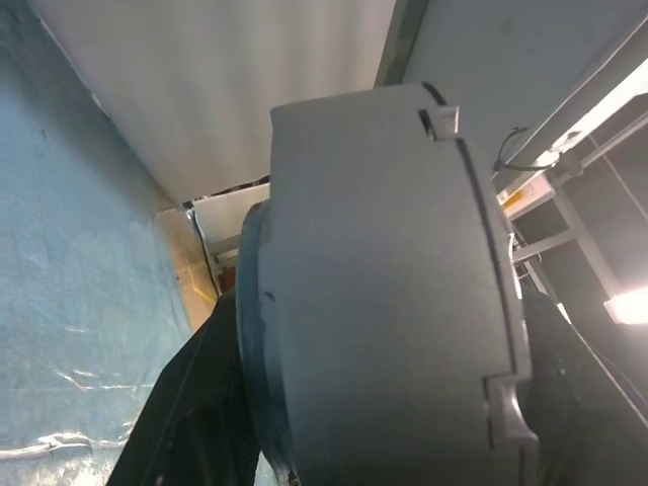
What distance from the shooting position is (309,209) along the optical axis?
2.53 inches

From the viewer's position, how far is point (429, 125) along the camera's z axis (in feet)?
0.233

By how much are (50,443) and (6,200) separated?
0.490 feet

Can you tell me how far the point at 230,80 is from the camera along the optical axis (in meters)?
0.619

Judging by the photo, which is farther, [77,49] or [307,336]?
[77,49]

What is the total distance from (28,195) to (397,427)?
1.026 feet

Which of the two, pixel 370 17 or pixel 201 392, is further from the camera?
pixel 370 17

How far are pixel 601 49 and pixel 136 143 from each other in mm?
652

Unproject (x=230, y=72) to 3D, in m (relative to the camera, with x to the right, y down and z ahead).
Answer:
(-0.146, -0.265, 0.603)

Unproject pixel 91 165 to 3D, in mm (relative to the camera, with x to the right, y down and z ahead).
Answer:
(-258, -89, 435)

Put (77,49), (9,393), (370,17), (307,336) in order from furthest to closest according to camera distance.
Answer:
(370,17), (77,49), (9,393), (307,336)

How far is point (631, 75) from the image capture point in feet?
0.901

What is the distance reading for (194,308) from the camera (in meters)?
0.674

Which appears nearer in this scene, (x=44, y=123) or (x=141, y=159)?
(x=44, y=123)

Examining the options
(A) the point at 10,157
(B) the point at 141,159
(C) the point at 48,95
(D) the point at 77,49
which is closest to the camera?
(A) the point at 10,157

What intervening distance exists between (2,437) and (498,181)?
1.332ft

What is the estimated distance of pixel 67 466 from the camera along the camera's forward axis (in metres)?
0.207

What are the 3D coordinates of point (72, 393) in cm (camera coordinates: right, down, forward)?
(-15.0, 8.7, 23.4)

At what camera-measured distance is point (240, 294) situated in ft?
0.233

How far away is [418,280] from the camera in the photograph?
0.198 ft

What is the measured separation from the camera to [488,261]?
0.061 metres

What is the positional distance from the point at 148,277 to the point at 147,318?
0.255 feet

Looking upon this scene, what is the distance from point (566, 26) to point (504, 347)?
34.0cm
